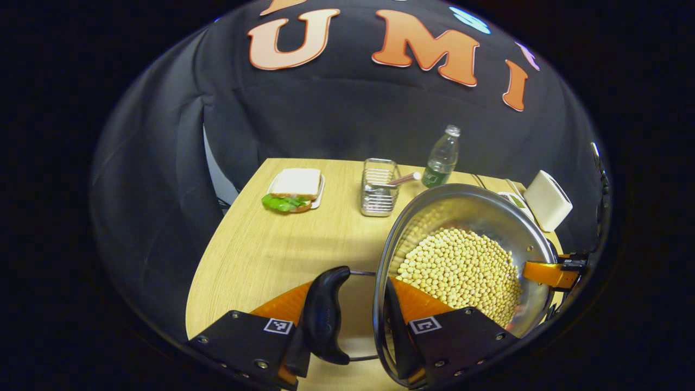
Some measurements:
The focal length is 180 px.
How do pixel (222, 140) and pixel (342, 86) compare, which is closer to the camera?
Of the two, pixel (222, 140) and pixel (342, 86), the one nearest the camera is pixel (342, 86).
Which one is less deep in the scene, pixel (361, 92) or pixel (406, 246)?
Looking at pixel (361, 92) and pixel (406, 246), what sits nearer the lens is pixel (406, 246).
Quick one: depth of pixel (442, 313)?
Pixel (442, 313) lies at roughly 6.6 cm from the camera.
